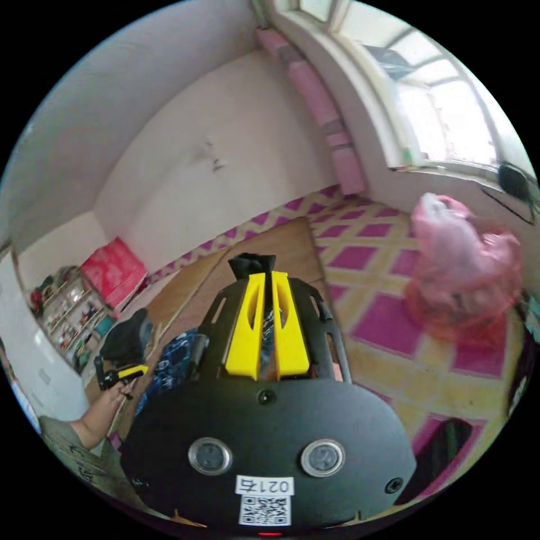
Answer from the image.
deeper object, the spot at pixel 133,255 vs the spot at pixel 274,232 = the spot at pixel 133,255
the spot at pixel 311,259/the spot at pixel 279,153 farther from lens = the spot at pixel 279,153
line length the spot at pixel 230,205 to the spot at pixel 311,259 = 1.32 m
estimated depth of the spot at pixel 172,193 = 1.63 m
measured depth of the spot at pixel 230,205 = 1.68 m
